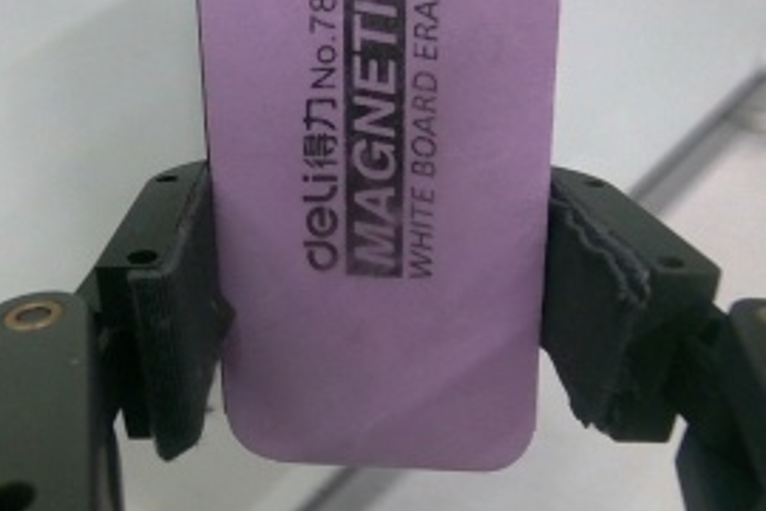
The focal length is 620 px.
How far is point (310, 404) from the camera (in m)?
0.11
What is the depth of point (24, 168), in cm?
12.6
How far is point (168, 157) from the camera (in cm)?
13.9
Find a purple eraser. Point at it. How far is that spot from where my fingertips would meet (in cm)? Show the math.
Where the fingertips would meet: at (362, 243), depth ~ 10.8 cm
Purple eraser: at (378, 32), depth ~ 9.3 cm
Ahead = object depth - fingertip depth = 9.3 - 10.8 = -1.5 cm
Right of the fingertips ~ 0.2 cm
Down from the fingertips ~ -3.1 cm
Distance = sqrt(ahead**2 + right**2 + down**2) = sqrt((-1.5)**2 + 0.2**2 + (-3.1)**2) = 3.4 cm
